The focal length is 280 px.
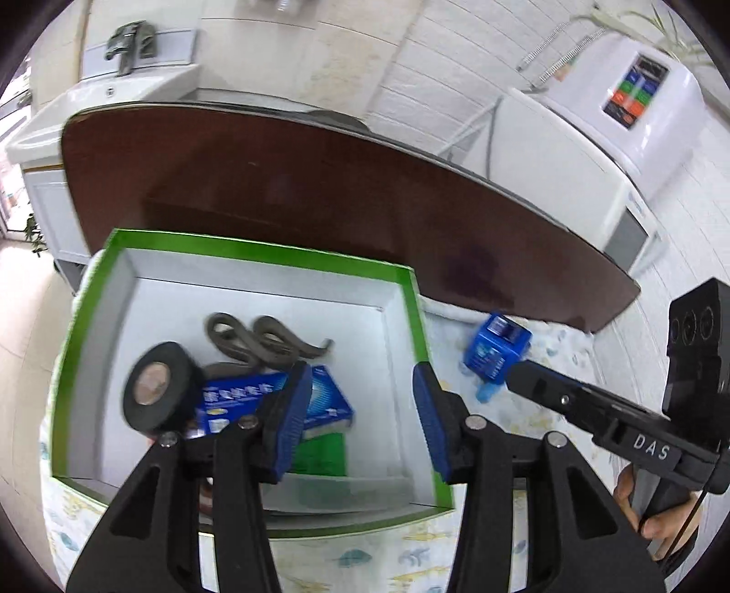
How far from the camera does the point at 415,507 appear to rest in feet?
0.54

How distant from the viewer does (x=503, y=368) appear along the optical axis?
266 mm

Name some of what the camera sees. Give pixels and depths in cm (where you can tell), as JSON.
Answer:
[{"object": "dark brown tabletop", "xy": [320, 183], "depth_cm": 18.6}, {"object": "black tape roll", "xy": [158, 392], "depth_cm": 14.1}, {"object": "white sink", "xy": [114, 91]}, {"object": "white washing machine", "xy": [616, 137]}, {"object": "green packet", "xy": [324, 452], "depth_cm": 18.2}, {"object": "patterned cloth", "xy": [539, 411]}]

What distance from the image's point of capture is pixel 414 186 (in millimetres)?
193

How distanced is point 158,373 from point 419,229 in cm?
23.3

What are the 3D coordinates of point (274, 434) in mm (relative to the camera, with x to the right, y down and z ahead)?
(-26, 39, 69)

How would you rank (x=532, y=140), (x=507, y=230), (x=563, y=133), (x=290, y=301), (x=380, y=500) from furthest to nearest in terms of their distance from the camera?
(x=532, y=140) → (x=563, y=133) → (x=290, y=301) → (x=507, y=230) → (x=380, y=500)

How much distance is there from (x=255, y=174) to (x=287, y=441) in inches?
6.85

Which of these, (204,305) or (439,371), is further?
(439,371)

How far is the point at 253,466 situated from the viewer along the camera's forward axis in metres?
0.06

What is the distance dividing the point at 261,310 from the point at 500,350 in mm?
240

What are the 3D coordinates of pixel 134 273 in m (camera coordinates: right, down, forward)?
(-0.229, -0.024, 0.206)

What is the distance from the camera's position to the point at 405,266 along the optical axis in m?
0.25

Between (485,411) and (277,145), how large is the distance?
32.0 centimetres

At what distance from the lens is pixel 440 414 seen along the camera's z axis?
79 millimetres

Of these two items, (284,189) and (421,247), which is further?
(421,247)

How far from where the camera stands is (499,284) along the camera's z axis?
293 millimetres

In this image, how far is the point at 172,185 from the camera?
6.56 inches
